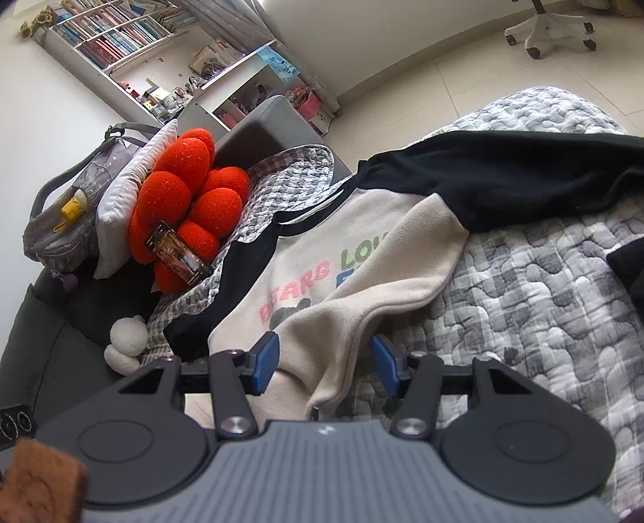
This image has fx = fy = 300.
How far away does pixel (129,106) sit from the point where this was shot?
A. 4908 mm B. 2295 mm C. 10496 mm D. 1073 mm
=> D
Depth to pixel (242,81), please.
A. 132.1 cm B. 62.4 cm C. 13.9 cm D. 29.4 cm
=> A
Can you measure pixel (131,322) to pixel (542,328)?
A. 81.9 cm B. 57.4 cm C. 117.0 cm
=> A
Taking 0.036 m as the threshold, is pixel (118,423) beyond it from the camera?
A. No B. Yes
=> B
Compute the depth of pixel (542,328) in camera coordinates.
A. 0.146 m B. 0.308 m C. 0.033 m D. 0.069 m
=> A
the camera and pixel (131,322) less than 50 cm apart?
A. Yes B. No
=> B
